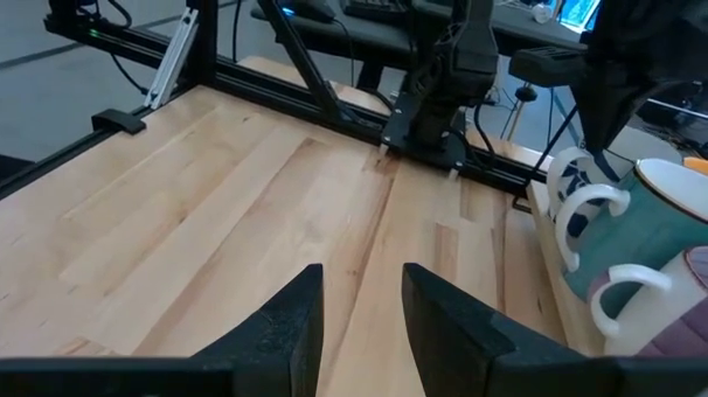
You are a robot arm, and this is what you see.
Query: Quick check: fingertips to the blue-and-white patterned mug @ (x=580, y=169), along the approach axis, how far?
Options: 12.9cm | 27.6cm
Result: 27.6cm
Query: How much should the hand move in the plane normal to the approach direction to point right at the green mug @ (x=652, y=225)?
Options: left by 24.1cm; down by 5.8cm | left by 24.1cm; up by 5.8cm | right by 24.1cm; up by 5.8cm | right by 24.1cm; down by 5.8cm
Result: right by 24.1cm; down by 5.8cm
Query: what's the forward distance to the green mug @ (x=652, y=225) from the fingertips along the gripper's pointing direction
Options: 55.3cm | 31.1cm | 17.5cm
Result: 17.5cm
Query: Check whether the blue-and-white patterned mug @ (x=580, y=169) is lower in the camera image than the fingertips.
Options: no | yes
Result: no
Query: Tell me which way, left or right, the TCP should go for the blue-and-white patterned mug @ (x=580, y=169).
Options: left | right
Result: right
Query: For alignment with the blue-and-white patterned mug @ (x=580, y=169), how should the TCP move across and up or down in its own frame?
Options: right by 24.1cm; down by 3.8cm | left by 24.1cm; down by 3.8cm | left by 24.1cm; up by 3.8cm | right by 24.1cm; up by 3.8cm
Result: right by 24.1cm; down by 3.8cm
